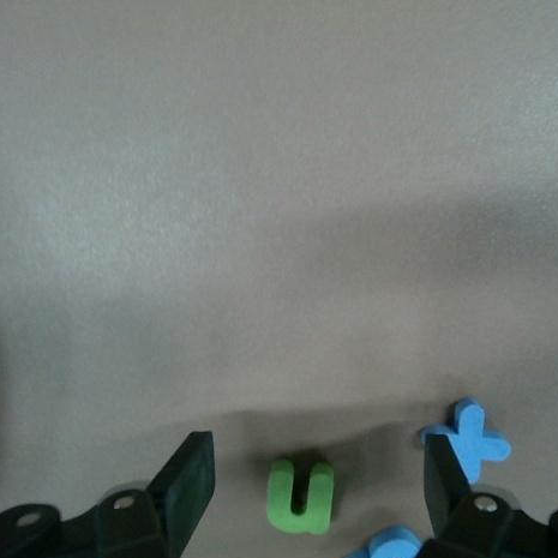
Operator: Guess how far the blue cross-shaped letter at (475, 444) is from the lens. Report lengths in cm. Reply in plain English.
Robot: The blue cross-shaped letter at (475, 444) is at a depth of 16.1 centimetres.
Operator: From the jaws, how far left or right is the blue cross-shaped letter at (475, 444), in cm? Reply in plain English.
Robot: To be in line with the blue cross-shaped letter at (475, 444), the fingertips should slide 5.5 centimetres to the right.
